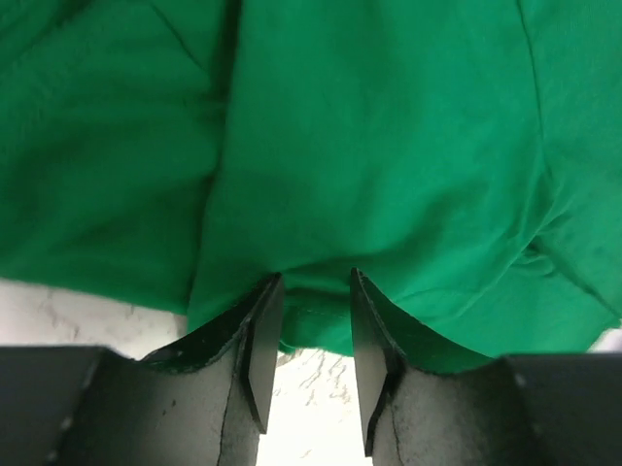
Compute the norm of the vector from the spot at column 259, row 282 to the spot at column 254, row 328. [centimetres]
Around 4.5 centimetres
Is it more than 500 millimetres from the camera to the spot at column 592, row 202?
Nope
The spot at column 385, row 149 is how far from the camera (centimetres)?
Around 13.8 centimetres
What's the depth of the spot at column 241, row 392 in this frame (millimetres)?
Around 76 millimetres
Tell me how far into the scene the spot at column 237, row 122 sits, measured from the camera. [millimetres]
Around 111 millimetres
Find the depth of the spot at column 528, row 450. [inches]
Around 1.2 inches
